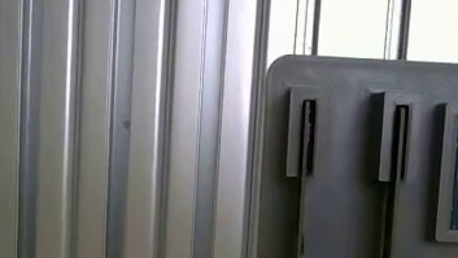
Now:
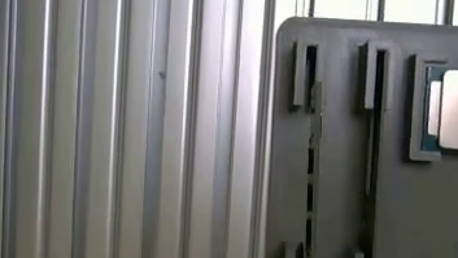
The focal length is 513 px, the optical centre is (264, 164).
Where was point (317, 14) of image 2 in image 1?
[321, 49]
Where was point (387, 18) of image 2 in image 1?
[410, 54]
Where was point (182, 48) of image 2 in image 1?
[149, 92]
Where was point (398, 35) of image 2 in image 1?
[424, 78]
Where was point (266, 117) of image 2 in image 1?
[255, 179]
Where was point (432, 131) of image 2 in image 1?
out of view
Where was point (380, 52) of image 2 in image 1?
[400, 107]
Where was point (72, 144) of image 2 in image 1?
[13, 210]
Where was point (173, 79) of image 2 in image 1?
[138, 131]
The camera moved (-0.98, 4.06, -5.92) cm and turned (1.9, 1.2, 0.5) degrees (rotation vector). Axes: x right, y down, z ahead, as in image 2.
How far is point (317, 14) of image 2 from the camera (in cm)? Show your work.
In image 1: (321, 49)
Lens distortion: small
Corrected for the turn = (321, 49) rotated by (-1.9, -1.2, -0.5) degrees = (309, 67)
Disparity in y = 67 - 14 = 53 px
Pixels from centre = 67 - 164 = -97 px
Depth = (focal length * move down - pixels from centre * move ahead) / disparity = (513 * 4.06 - (-97) * (-5.92)) / 53 = (2082.78 - 574.24) / 53 = 1508.54 / 53 = 28.5 cm
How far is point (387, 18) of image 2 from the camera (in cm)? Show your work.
In image 1: (410, 54)
Lens distortion: small
Corrected for the turn = (410, 54) rotated by (-1.9, -1.2, -0.5) degrees = (397, 71)
Disparity in y = 71 - 18 = 53 px
Pixels from centre = 71 - 164 = -93 px
Depth = (focal length * move down - pixels from centre * move ahead) / disparity = (513 * 4.06 - (-93) * (-5.92)) / 53 = (2082.78 - 550.56) / 53 = 1532.22 / 53 = 28.9 cm
